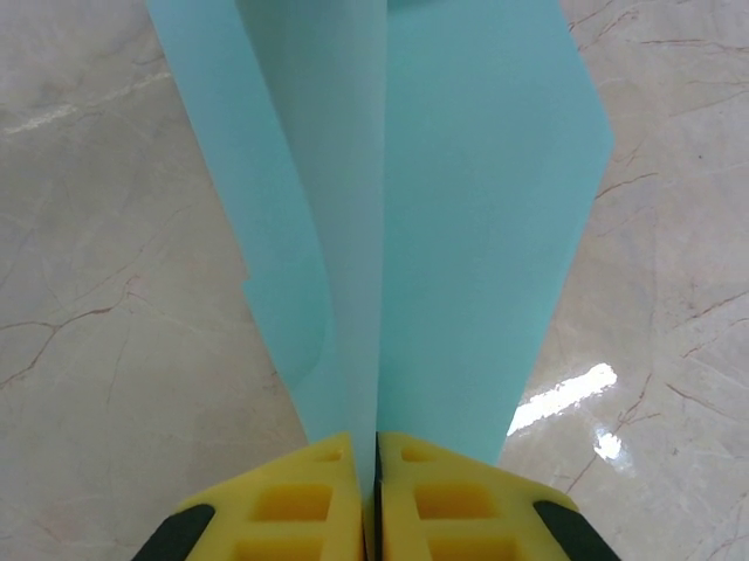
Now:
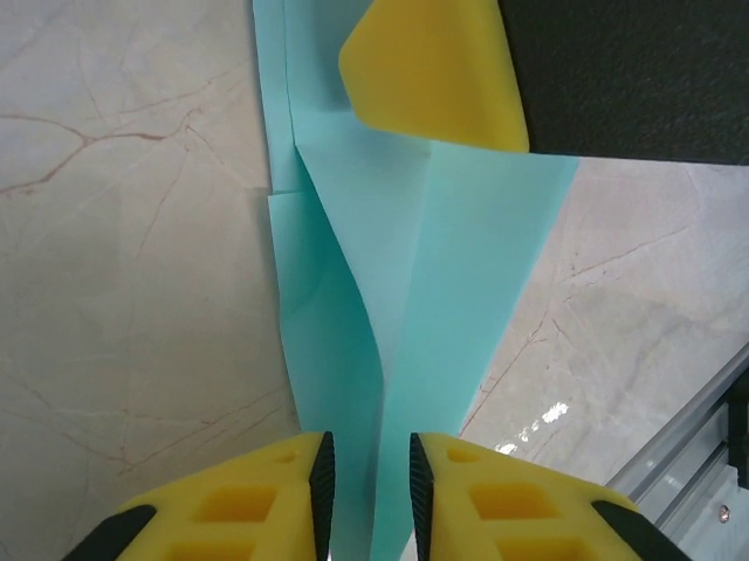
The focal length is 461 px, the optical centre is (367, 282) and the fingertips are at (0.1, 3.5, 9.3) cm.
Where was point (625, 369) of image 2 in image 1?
out of view
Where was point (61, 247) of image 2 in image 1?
[49, 414]
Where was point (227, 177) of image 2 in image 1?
[170, 324]
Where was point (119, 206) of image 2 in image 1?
[86, 372]
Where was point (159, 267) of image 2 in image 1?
[125, 415]
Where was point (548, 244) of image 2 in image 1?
[626, 284]
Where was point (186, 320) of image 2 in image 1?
[155, 457]
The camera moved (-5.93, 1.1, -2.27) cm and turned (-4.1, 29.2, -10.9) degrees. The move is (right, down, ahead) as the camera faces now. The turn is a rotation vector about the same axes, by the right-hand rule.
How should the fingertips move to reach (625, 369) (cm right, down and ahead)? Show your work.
Same point in image 1: out of view, so can't triangulate
Estimated depth ≈ 19.3 cm
Right of the camera = (x - centre x) * depth / focal length = (625 - 367) * 19.3 / 461 = 10.8 cm
Down from the camera = (y - centre y) * depth / focal length = (369 - 282) * 19.3 / 461 = 3.6 cm
From the fingertips = (right, down, depth) - fingertips = (10.8, 3.6, 19.3) - (0.1, 3.5, 9.3) = (10.7, 0.1, 10.0) cm
If I closed now, would that point be between the fingertips? no
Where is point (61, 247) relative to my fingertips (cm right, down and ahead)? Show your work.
Same point in image 1: (49, 414)
Lens distortion: small
Without the rotation = (49, 414) rotated by (4.1, -29.2, 10.9) degrees = (-597, 327)
Disparity in x = -597 - 61 = -658 px
Pixels from centre = -597 - 367 = -964 px
Depth = (focal length * move right - pixels from centre * move ahead) / disparity = (461 * (-5.93) - (-964) * (-2.27)) / (-658) = (-2733.73 - 2188.28) / (-658) = -4922.01 / (-658) = 7.5 cm
Right of the camera = (x - centre x) * depth / focal length = (61 - 367) * 7.5 / 461 = -5.0 cm
Down from the camera = (y - centre y) * depth / focal length = (247 - 282) * 7.5 / 461 = -0.6 cm
From the fingertips = (right, down, depth) - fingertips = (-5.0, -0.6, 7.5) - (0.1, 3.5, 9.3) = (-5.1, -4.1, -1.8) cm
If I closed now, would that point be between the fingertips? no
